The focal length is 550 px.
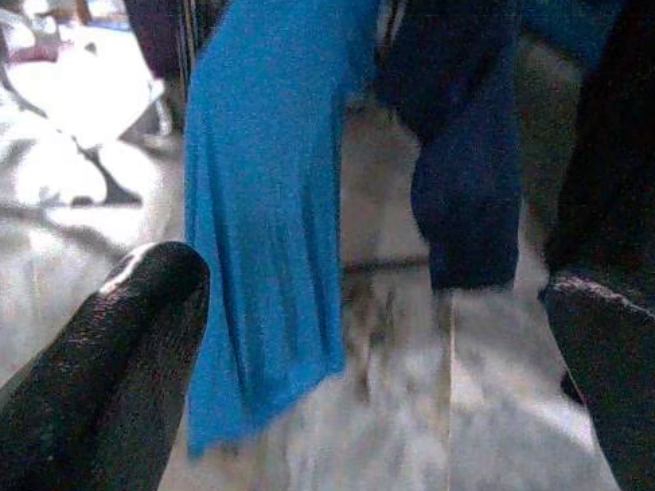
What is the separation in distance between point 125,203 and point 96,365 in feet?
4.300

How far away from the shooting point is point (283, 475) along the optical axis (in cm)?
82.5

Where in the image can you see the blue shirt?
(269,158)

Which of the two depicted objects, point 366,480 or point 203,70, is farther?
point 366,480

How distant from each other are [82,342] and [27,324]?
3.474ft

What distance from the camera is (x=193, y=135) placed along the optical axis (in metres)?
0.415

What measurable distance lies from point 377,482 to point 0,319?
718mm

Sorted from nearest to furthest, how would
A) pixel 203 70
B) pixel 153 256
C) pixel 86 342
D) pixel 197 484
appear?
pixel 86 342, pixel 153 256, pixel 203 70, pixel 197 484

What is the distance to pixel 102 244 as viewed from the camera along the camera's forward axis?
117.6cm

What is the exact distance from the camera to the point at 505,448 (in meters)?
0.881

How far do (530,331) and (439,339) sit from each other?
7.74 inches

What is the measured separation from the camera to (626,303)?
0.265ft

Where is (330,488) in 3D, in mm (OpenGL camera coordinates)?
(4, -363, -814)

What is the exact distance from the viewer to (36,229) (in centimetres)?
120.3

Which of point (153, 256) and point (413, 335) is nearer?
point (153, 256)

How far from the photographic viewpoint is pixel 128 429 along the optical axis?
69 millimetres

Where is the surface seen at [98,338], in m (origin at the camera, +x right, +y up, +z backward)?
(-0.029, -0.012, -0.069)

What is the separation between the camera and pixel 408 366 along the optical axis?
995mm
